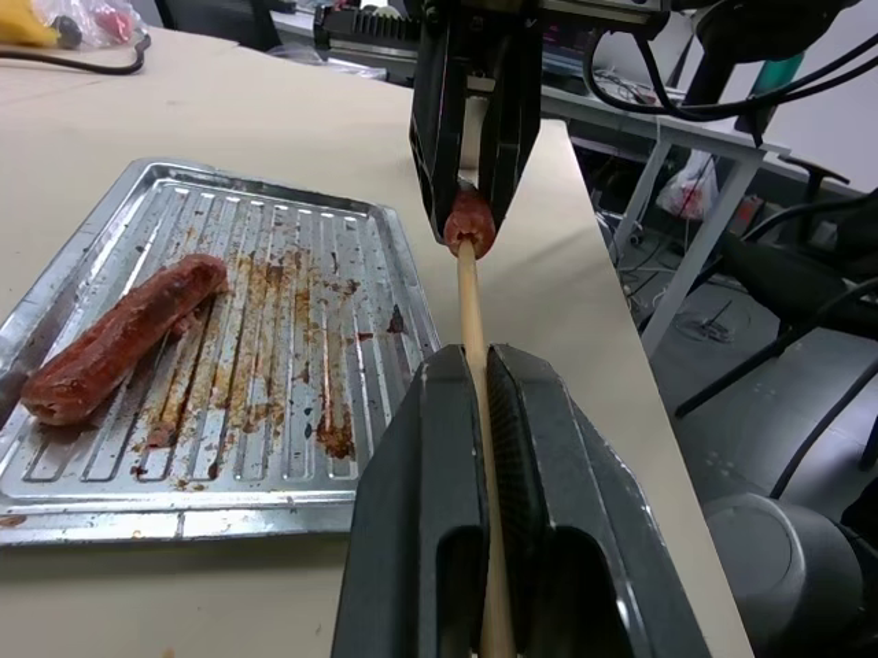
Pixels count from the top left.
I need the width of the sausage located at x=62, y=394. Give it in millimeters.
18 mm.
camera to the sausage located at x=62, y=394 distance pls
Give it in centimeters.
14.6 cm.
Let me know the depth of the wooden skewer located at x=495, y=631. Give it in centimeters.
6.5 cm.
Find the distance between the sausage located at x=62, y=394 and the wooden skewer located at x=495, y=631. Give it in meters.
0.138 m.
